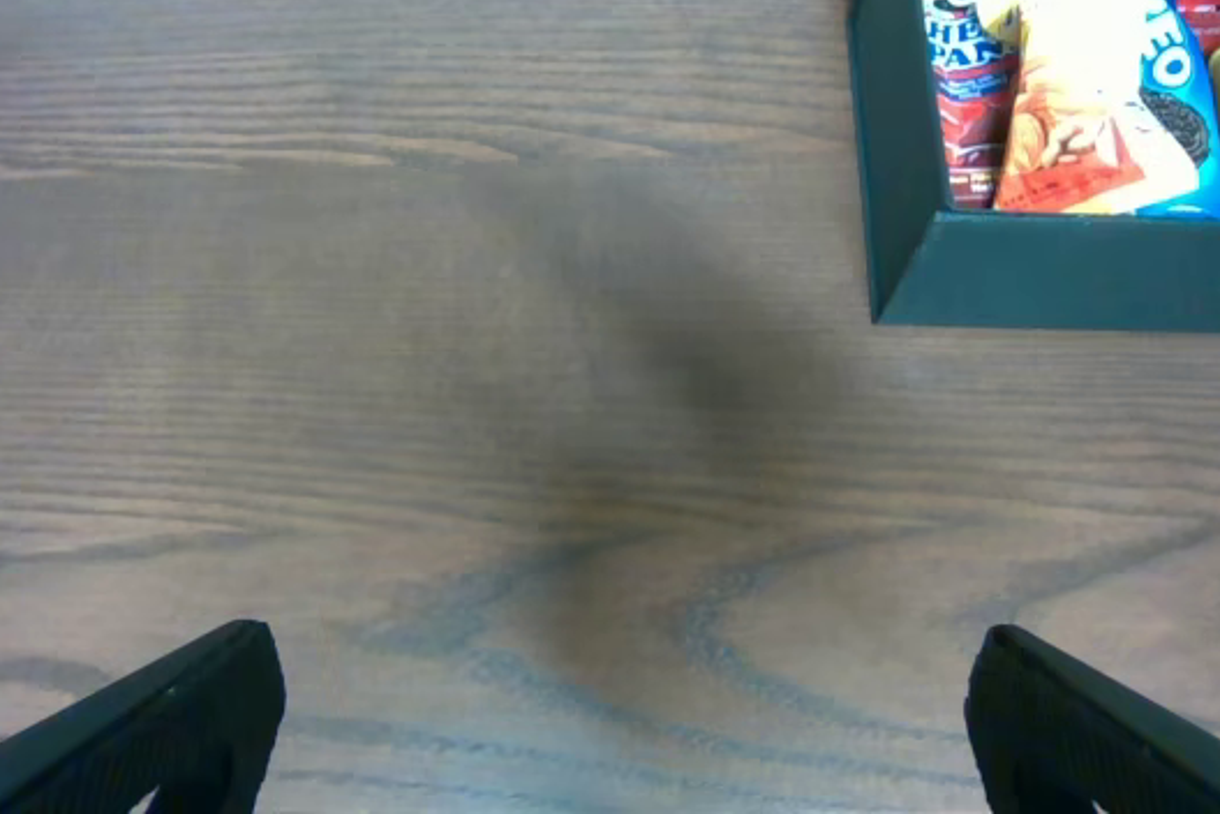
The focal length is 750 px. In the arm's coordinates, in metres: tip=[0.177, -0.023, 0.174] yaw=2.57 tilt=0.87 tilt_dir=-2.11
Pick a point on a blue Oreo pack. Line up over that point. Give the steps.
Blue Oreo pack: at (1174, 70)
Going straight down, the gripper lands at: (634, 704)
Error right in the image ≈ 0.200 m
Error up in the image ≈ 0.212 m
Image right, in the arm's axes = (cos(yaw), sin(yaw)) = (cos(2.57), sin(2.57)) = (-0.841, 0.541)
Image up, in the arm's axes = (-sin(yaw), cos(yaw)) = (-0.541, -0.841)
Move = error right × image right + error up × image up = 0.200 × (-0.841, 0.541) + 0.212 × (-0.541, -0.841) = (-0.283, -0.070) m
Target = tip + move = (0.177, -0.023) + (-0.283, -0.070) = (-0.106, -0.093) m
Distance to move = √((-0.283)² + (-0.070)²) = 0.292 m
Lined up to begin with (within 0.02 m)? 0.292 ≥ 0.02, so no
